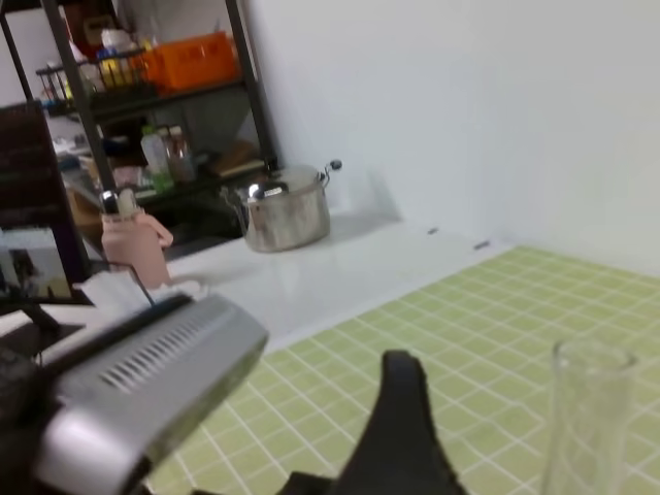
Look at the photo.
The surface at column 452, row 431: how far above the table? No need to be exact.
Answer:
Its height is 0 millimetres.
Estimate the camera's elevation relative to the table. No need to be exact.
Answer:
It's 369 millimetres up.
